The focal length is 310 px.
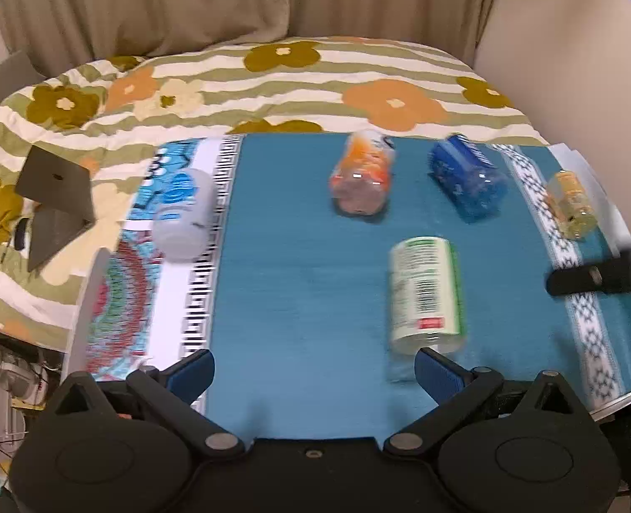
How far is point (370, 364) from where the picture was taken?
9.78 inches

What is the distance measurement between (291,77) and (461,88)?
563mm

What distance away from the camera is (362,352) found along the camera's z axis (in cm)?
25.4

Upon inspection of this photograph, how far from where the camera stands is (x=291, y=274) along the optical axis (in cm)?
29.3

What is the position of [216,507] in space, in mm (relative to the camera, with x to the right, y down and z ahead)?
(-17, 42, 38)

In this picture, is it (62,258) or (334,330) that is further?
(62,258)

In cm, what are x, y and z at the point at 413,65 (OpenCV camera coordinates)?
(34.5, -68.6, 92.0)

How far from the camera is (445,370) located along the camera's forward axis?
0.350 feet

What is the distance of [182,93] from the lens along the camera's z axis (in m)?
0.845

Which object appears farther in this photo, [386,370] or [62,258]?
[62,258]

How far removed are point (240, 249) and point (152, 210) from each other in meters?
0.132

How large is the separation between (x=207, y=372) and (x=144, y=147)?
0.778 metres

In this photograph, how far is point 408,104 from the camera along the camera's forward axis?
0.776 metres

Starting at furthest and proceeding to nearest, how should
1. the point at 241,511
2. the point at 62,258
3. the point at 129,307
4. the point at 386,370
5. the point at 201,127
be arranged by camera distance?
the point at 201,127, the point at 62,258, the point at 129,307, the point at 386,370, the point at 241,511

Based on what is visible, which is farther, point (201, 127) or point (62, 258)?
point (201, 127)

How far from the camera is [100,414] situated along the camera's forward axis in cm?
6.0

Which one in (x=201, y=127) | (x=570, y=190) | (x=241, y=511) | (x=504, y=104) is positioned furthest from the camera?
(x=504, y=104)

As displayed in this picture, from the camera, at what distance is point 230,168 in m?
0.370

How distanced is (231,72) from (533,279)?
1011 millimetres

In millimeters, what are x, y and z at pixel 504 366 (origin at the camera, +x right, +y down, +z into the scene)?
(179, 100, 242)

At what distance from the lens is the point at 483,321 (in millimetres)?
268

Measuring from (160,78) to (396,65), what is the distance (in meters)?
0.825

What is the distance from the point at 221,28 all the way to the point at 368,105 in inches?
32.69
